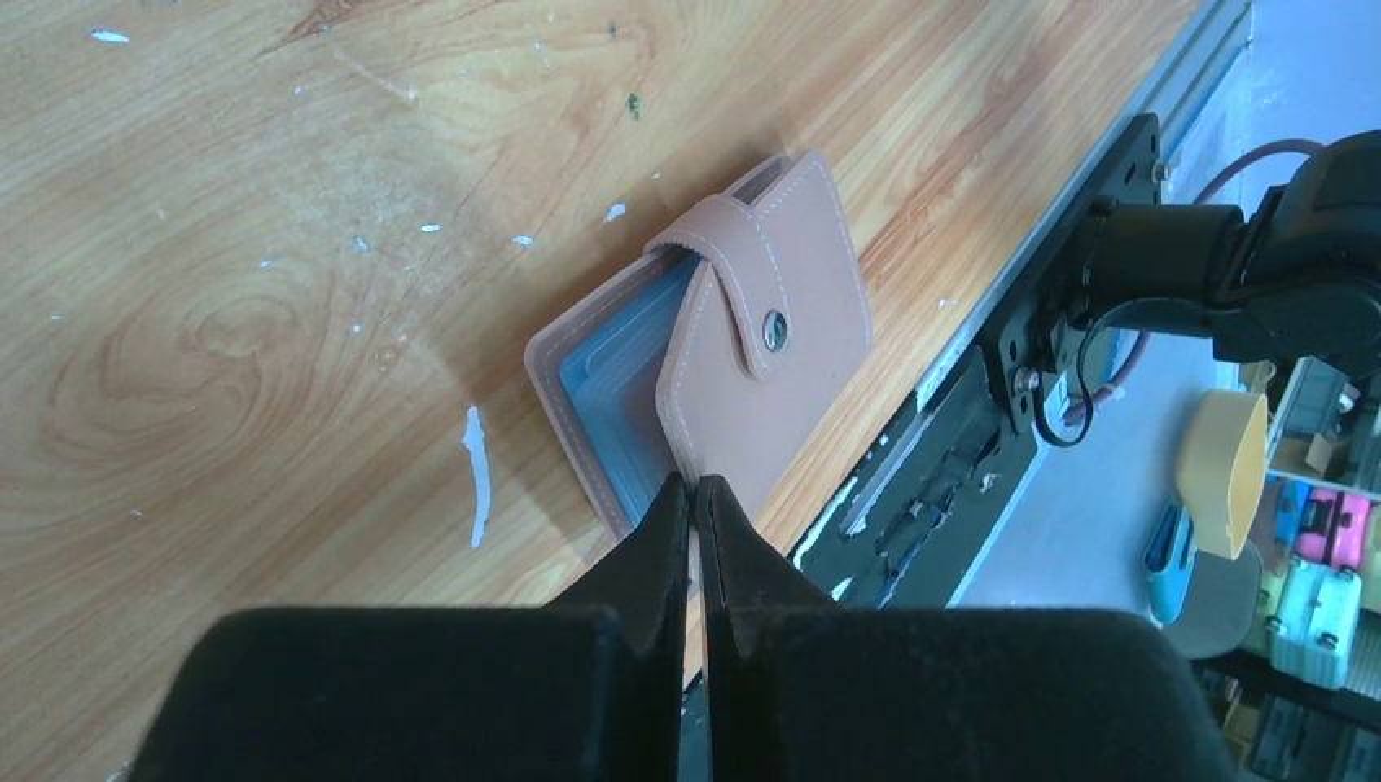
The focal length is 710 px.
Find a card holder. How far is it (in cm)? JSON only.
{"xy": [697, 362], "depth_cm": 14.6}
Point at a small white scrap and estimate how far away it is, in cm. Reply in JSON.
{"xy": [473, 440], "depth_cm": 16.0}
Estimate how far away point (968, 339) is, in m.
0.31
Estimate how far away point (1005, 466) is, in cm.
35.5
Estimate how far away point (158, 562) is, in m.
0.12
